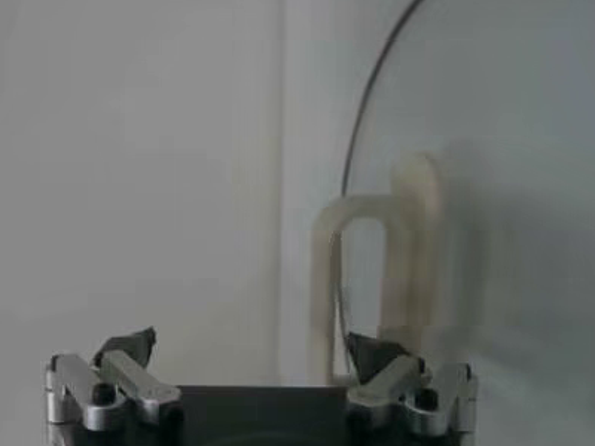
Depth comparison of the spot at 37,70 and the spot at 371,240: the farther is the spot at 37,70.
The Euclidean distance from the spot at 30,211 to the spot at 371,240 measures 35.7 cm.
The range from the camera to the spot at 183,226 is 51.8 cm.
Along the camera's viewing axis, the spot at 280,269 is 54.0 cm out.
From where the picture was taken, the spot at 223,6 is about 48.3 cm away.
